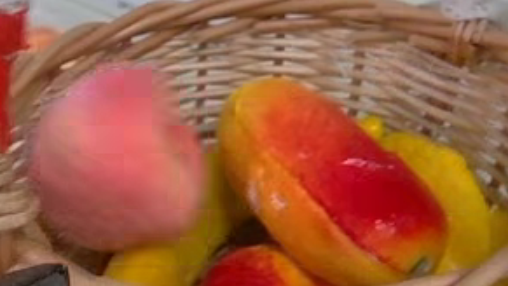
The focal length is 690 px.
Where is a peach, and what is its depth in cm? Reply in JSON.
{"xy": [350, 211], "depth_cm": 20.1}
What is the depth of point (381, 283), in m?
0.196
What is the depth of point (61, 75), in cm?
25.4
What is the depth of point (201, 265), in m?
0.232
